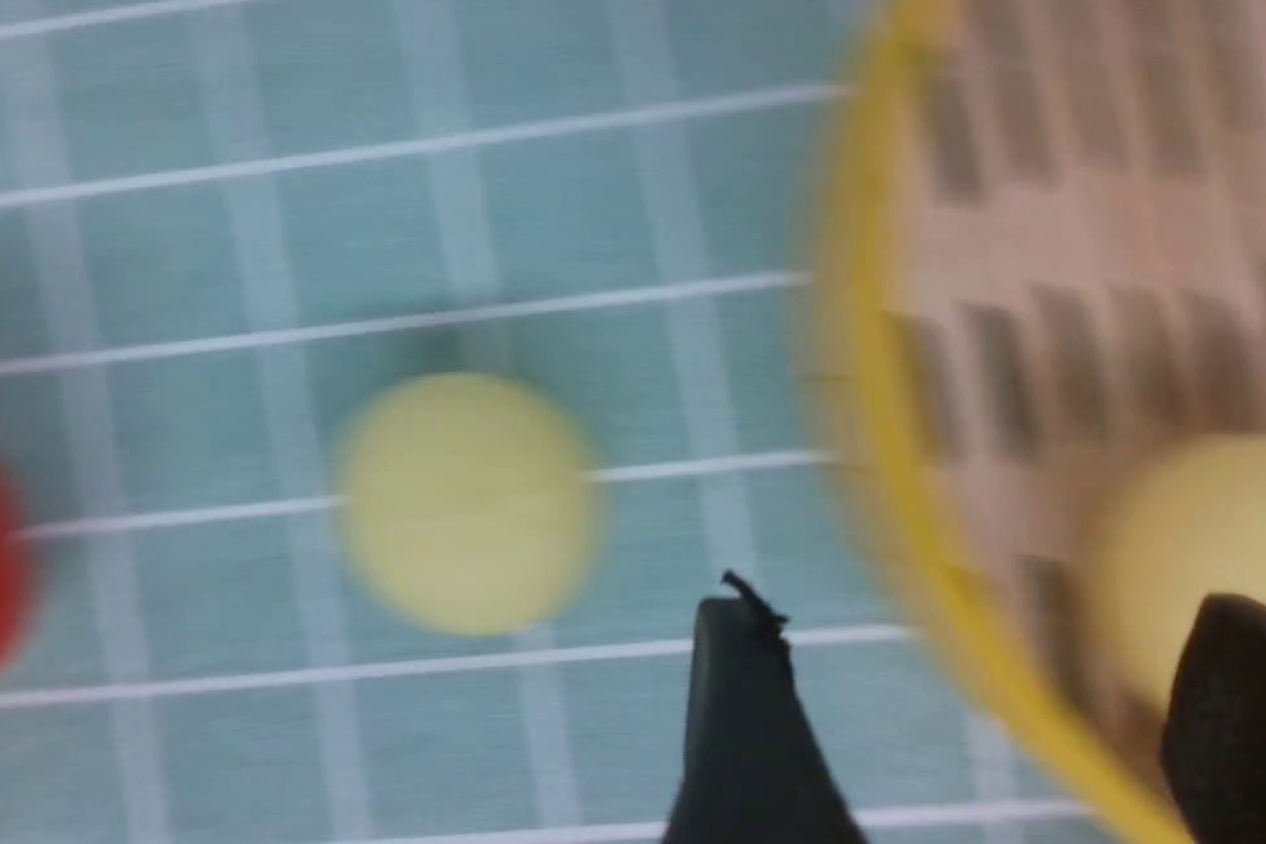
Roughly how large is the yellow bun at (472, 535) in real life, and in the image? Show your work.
Physical span ≈ 5.2 cm
Endpoints: (461, 374), (480, 632)
Span in the image = √((480 − 461)² + (632 − 374)²) = 259 px
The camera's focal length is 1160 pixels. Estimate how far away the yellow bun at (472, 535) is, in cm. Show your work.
Depth = focal length × physical span ÷ span in the image = 1160 × 5.2 ÷ 259 = 23.3 cm
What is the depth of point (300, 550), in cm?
26.5
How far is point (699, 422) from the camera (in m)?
0.26
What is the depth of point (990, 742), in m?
0.25
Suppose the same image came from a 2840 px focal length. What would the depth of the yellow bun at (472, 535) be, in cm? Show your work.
Depth = focal length × physical span ÷ span in the image = 2840 × 5.2 ÷ 259 = 57.0 cm
